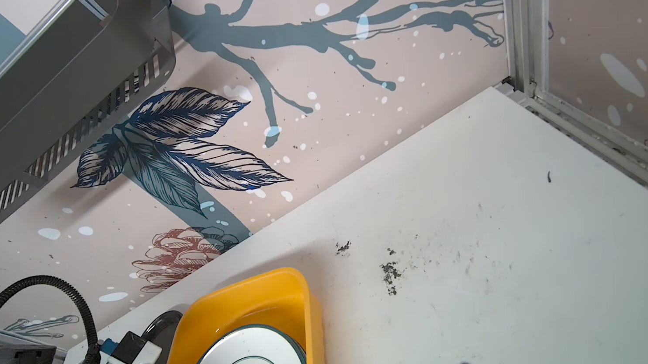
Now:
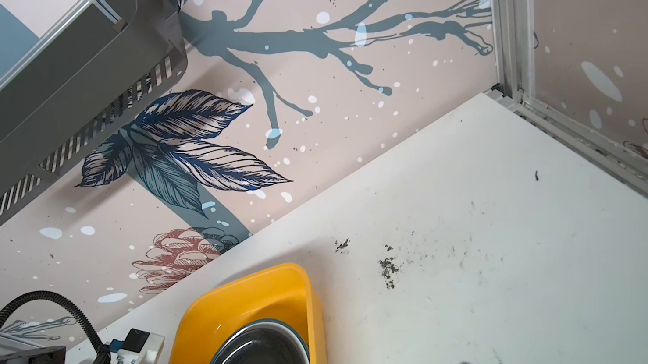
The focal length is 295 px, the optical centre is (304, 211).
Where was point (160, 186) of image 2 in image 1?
[157, 186]
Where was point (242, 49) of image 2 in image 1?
[238, 44]
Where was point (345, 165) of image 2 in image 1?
[347, 163]
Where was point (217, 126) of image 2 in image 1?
[213, 125]
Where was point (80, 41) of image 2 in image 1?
[66, 39]
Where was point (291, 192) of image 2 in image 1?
[292, 191]
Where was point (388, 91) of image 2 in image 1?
[391, 86]
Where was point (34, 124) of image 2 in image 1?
[16, 129]
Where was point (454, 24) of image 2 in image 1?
[463, 14]
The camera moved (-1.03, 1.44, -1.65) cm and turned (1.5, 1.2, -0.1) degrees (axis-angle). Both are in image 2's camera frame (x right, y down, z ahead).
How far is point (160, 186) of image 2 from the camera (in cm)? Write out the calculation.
In image 1: (157, 186)
Lens distortion: small
With the camera's turn undone = (157, 186) rotated by (-1.5, -1.2, 0.1) degrees = (150, 193)
Parallax in x = 150 − 160 = -10 px
Pixels from centre = 150 − 304 = -154 px
Depth = (focal length × move right − pixels from centre × move ahead) / parallax = (295 × (-1.03) − (-154) × (-1.65)) / (-10) = (-303.85 − 254.1) / (-10) = -557.95 / (-10) = 55.8 cm
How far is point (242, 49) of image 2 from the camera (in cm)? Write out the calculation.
In image 1: (238, 44)
Lens distortion: small, but non-square pixels can throw off triangulation
Depth ≈ 43.9 cm
